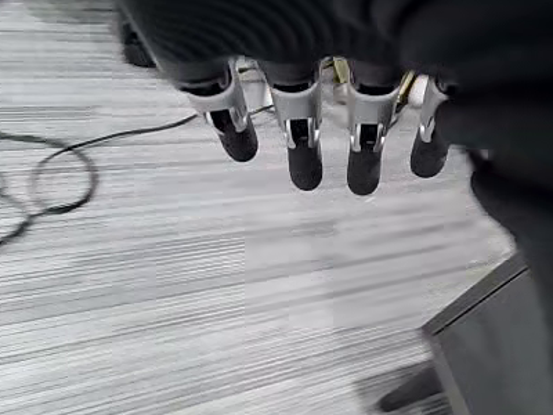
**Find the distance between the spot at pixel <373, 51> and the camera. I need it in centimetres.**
Roughly 8.0 cm.

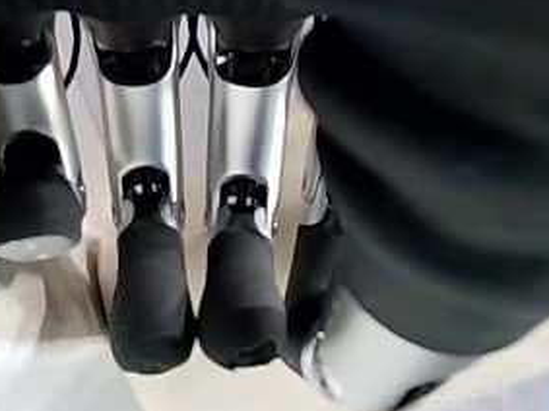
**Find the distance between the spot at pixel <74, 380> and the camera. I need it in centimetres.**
Roughly 13.3 cm.

